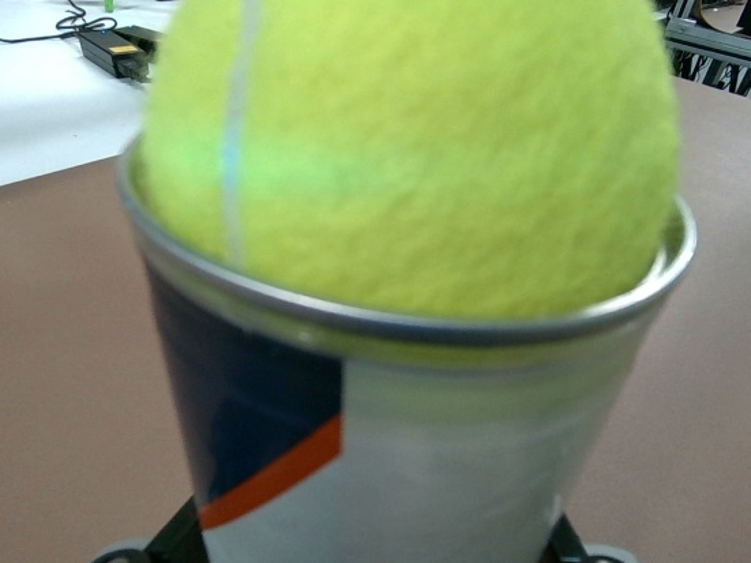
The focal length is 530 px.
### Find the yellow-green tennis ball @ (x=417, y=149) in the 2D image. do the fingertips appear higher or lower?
The fingertips are lower in the 2D image.

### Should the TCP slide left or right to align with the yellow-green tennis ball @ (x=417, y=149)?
Pretty sure it's right.

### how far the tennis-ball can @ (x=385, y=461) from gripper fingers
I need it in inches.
I'd put it at 3.9 inches.

